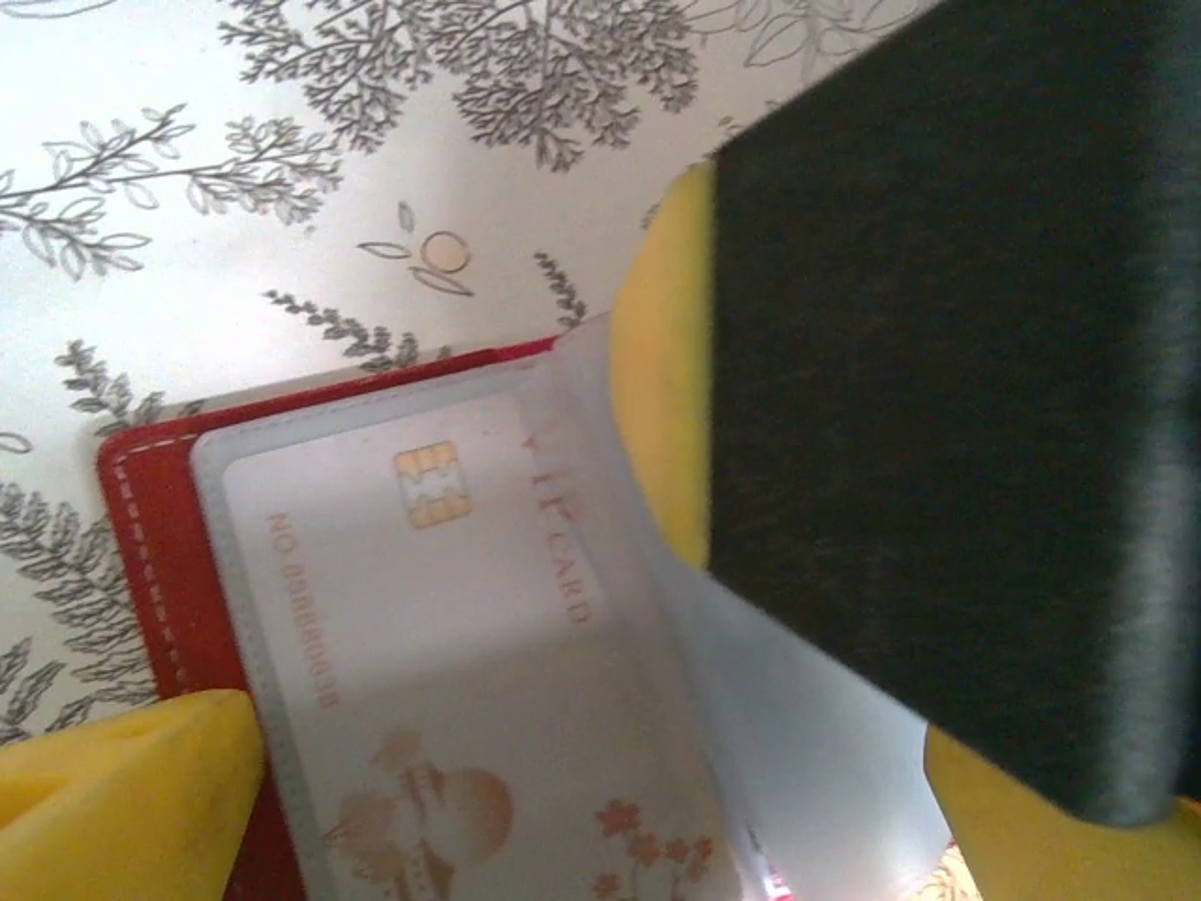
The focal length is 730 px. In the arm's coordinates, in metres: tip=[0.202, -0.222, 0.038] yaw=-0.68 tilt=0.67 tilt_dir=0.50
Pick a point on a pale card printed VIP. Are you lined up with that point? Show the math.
Pale card printed VIP: pixel (473, 721)
Spot straight below the gripper: (590, 699)
Gap right in the image ~ -0.017 m
Gap up in the image ~ -0.002 m
Image right, in the arm's axes = (cos(yaw), sin(yaw)) = (cos(-0.68), sin(-0.68)) = (0.778, -0.629)
Image up, in the arm's axes = (-sin(yaw), cos(yaw)) = (0.629, 0.778)
Move = gap right * image right + gap up * image up = -0.017 * (0.778, -0.629) + (-0.002) * (0.629, 0.778) = (-0.014, 0.009) m
Goal = tip + move = (0.202, -0.222) + (-0.014, 0.009) = (0.188, -0.213) m
Distance to move = sqrt((-0.014)**2 + 0.009**2) = 0.017 m
Lined up (within 0.02 m)? 0.017 < 0.02, so yes
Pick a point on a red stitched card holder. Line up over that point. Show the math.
Red stitched card holder: pixel (147, 487)
Spot straight below the gripper: (590, 699)
Gap right in the image ~ -0.062 m
Gap up in the image ~ 0.031 m
Image right, in the arm's axes = (cos(yaw), sin(yaw)) = (cos(-0.68), sin(-0.68)) = (0.778, -0.629)
Image up, in the arm's axes = (-sin(yaw), cos(yaw)) = (0.629, 0.778)
Move = gap right * image right + gap up * image up = -0.062 * (0.778, -0.629) + 0.031 * (0.629, 0.778) = (-0.029, 0.063) m
Goal = tip + move = (0.202, -0.222) + (-0.029, 0.063) = (0.173, -0.159) m
Distance to move = sqrt((-0.029)**2 + 0.063**2) = 0.069 m
Lined up before the move (within 0.02 m)? 0.069 >= 0.02, so no
